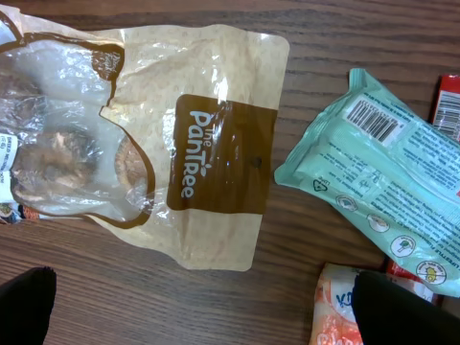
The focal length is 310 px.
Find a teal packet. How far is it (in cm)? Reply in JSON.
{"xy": [399, 182], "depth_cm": 16.9}
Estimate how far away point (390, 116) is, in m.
0.169
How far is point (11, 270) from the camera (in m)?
0.244
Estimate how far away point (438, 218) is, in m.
0.163
